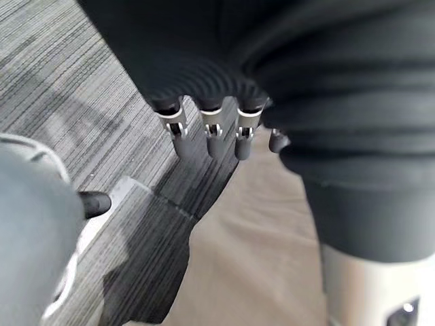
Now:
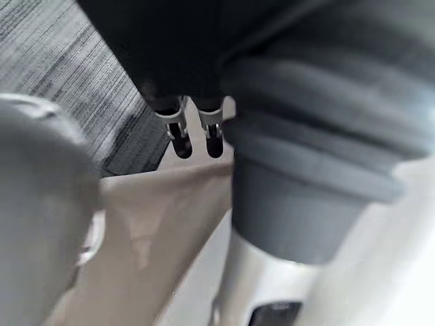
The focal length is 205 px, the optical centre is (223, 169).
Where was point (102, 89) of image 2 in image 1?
[115, 121]
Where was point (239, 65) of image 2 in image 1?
on the gripper
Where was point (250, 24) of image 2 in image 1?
on the gripper
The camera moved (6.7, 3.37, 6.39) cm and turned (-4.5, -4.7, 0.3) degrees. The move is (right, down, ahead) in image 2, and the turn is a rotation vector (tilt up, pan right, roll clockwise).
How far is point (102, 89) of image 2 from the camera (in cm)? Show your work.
In image 1: (115, 121)
Lens distortion: small
Without the rotation = (115, 121) rotated by (4.5, 4.7, -0.3) degrees = (133, 106)
Shift in x = 133 - 102 = 31 px
Pixels from centre = 133 - 223 = -90 px
Depth = (focal length × move right - pixels from centre × move ahead) / shift = (205 × 6.7 - (-90) × 6.39) / 31 = (1373.5 - (-575.1)) / 31 = 1948.6 / 31 = 62.9 cm
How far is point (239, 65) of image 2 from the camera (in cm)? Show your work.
In image 1: it moves with the camera, so can't triangulate
Depth by eye ≈ 5.8 cm
